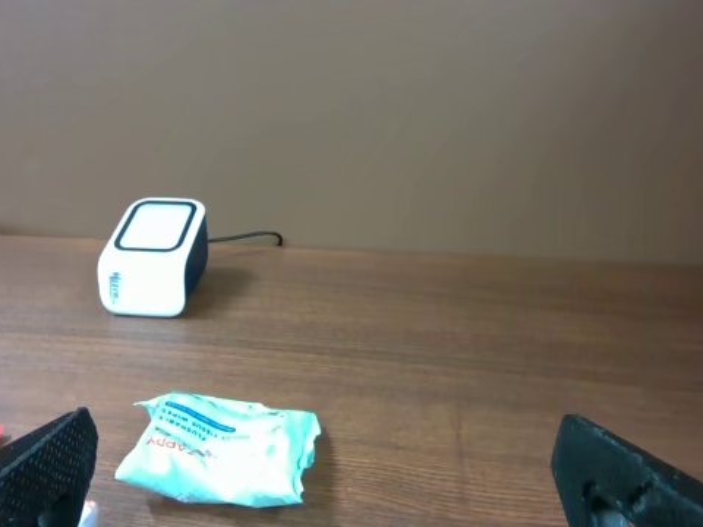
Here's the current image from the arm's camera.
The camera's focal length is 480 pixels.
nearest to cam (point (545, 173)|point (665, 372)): Point (665, 372)
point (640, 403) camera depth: 0.382 m
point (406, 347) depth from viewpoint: 0.440 m
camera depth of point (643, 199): 0.589 m
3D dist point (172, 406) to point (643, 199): 0.575 m
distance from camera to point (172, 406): 0.296 m
